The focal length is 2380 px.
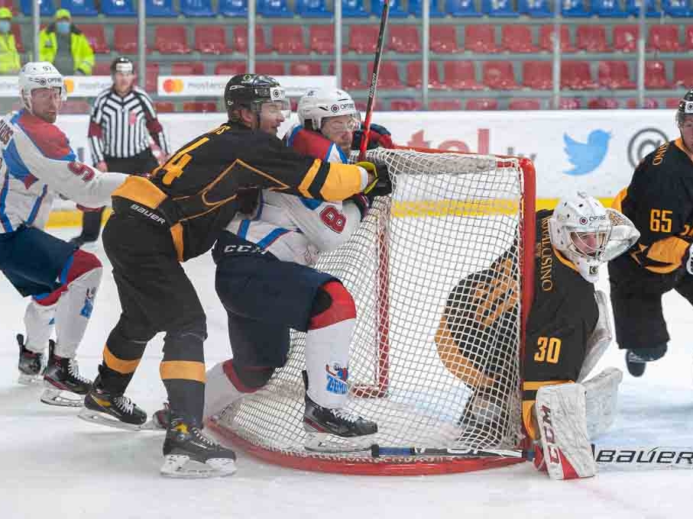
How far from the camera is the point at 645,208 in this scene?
785cm

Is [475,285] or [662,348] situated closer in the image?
[475,285]

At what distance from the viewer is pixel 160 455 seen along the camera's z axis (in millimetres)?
6629

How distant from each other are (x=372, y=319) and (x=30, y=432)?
1099 millimetres

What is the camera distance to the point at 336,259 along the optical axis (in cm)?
750

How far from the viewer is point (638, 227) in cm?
793

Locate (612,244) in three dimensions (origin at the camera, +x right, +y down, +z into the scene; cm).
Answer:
(78, -4, 700)

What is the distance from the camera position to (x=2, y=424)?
24.2 feet

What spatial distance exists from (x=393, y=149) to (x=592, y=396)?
1.00 meters

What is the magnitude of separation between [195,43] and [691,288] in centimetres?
928

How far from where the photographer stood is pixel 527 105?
56.5ft

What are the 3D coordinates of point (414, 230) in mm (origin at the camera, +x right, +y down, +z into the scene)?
(204, -86, 7150)

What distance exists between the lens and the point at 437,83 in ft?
56.1

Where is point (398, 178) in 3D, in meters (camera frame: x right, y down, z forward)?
(0.15, -0.23, 6.68)

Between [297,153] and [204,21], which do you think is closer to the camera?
[297,153]

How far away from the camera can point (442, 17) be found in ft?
56.4

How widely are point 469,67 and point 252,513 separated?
11824mm

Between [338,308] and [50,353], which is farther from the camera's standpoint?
[50,353]

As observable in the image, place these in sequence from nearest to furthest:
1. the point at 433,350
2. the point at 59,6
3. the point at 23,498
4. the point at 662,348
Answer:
the point at 23,498
the point at 433,350
the point at 662,348
the point at 59,6

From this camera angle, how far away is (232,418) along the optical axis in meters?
7.15

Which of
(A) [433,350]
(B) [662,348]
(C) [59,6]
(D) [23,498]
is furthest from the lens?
(C) [59,6]

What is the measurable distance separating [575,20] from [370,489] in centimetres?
1229

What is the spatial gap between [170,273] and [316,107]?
24.4 inches
